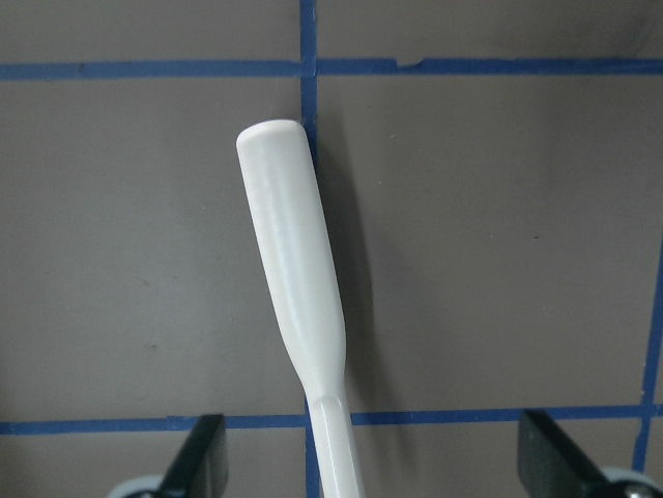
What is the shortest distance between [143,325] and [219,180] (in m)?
0.113

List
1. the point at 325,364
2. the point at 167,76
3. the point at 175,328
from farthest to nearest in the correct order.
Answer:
the point at 175,328 → the point at 167,76 → the point at 325,364

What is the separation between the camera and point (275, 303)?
0.273 meters

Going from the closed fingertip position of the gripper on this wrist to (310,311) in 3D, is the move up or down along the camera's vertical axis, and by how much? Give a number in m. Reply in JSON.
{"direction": "up", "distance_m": 0.023}

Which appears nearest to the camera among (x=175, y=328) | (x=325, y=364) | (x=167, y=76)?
(x=325, y=364)

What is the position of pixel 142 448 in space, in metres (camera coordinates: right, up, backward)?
(-0.141, -0.146, -0.344)

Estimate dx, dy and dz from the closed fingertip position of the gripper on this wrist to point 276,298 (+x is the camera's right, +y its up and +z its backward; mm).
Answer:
(-46, 30, -111)

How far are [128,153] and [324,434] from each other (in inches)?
8.34

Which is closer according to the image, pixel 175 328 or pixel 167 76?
pixel 167 76

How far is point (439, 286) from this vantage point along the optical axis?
0.329 metres

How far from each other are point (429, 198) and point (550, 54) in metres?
0.117

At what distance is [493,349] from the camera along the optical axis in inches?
13.36

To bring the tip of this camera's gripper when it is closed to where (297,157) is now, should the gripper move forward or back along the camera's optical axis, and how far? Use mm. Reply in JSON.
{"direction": "forward", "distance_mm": 95}

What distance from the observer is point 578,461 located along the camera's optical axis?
115 mm

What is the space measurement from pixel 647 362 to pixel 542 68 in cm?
22.2

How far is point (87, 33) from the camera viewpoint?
0.291 metres

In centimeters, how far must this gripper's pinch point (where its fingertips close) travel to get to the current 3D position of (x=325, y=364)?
11.8

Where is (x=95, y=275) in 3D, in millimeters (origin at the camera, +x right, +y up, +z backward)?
(-162, -20, -320)

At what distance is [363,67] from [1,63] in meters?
0.223

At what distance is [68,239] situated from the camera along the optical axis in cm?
31.5

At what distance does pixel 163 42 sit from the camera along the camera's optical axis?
0.293 meters

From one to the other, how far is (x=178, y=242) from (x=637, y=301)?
32.0 cm

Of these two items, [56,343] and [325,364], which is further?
[56,343]

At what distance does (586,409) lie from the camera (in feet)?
1.148

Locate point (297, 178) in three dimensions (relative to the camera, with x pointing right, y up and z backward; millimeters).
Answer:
(-21, 36, -256)

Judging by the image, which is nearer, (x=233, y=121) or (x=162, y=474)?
(x=233, y=121)

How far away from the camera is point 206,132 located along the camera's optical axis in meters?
0.304
